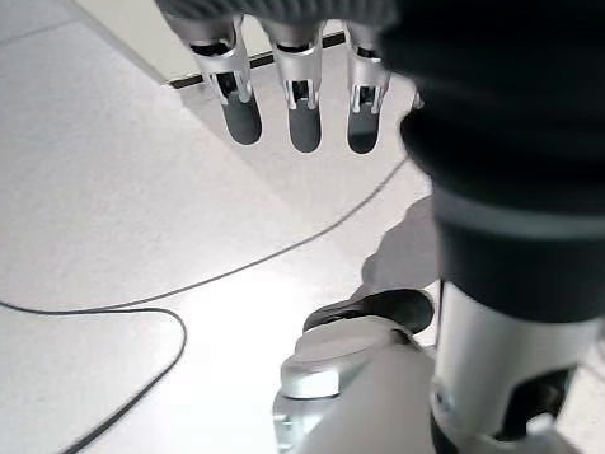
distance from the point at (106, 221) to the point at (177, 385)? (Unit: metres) 0.274 metres.
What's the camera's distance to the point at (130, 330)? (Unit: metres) 0.611 metres.
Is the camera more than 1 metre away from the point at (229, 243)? No.
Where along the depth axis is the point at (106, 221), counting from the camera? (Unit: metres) 0.630 metres.
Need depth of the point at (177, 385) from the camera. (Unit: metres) 0.598 metres.
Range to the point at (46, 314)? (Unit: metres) 0.634 metres.
